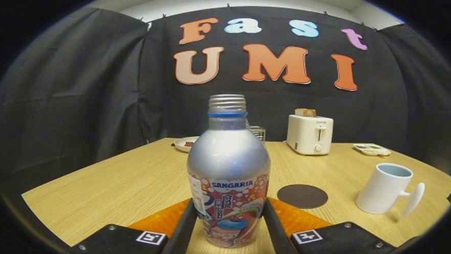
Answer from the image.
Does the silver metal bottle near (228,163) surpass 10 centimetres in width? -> No
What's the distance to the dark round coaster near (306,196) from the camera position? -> About 24 centimetres
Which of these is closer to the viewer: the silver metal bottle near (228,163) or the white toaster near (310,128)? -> The silver metal bottle
